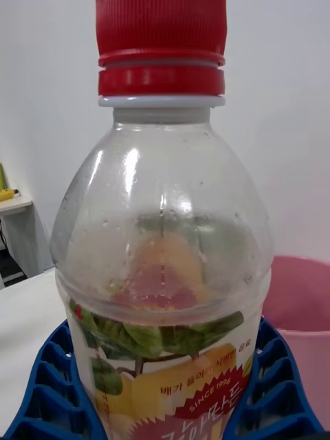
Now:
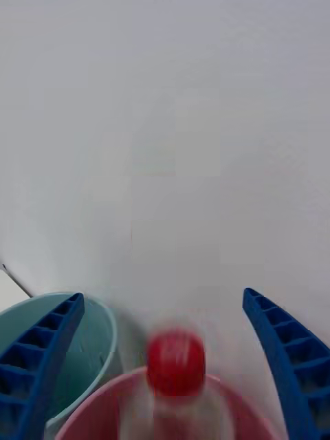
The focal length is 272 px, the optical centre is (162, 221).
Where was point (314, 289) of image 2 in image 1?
out of view
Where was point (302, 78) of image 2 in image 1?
out of view
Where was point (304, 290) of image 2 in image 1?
out of view
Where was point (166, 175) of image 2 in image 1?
[271, 140]
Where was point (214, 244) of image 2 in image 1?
[301, 173]
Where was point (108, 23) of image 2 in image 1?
[243, 65]
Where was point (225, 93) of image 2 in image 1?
[311, 92]
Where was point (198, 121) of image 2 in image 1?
[294, 107]
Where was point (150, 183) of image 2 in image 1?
[260, 146]
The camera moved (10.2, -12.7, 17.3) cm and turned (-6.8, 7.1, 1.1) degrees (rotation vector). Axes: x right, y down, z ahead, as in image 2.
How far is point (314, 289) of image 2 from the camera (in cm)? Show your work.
In image 1: out of view, so can't triangulate
Depth ≈ 15.7 cm
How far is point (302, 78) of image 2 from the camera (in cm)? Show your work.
In image 1: out of view, so can't triangulate
Depth ≈ 12.3 cm
